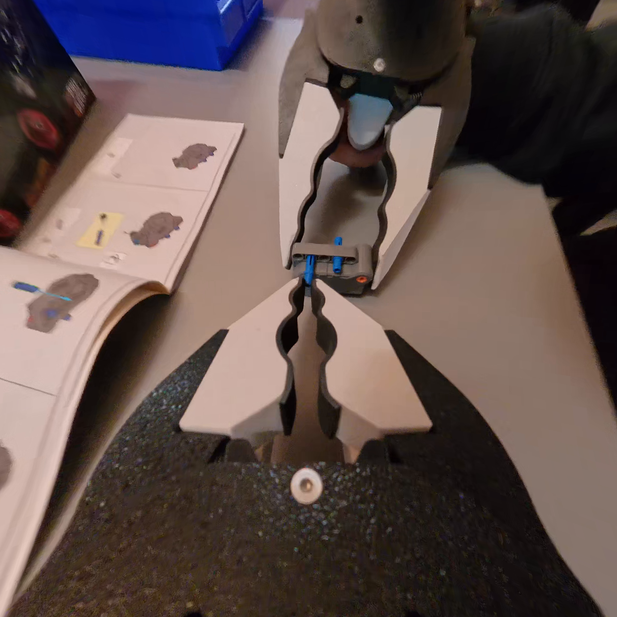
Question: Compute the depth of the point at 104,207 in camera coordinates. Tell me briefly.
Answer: The range from the camera to the point at 104,207 is 21.9 cm.

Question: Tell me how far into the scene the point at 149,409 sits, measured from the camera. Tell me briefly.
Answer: The point at 149,409 is at a depth of 6.8 cm.

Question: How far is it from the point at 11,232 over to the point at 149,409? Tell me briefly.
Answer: The Euclidean distance from the point at 11,232 to the point at 149,409 measures 25.1 cm.

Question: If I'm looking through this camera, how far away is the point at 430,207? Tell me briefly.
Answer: The distance from the camera to the point at 430,207 is 22.1 cm.

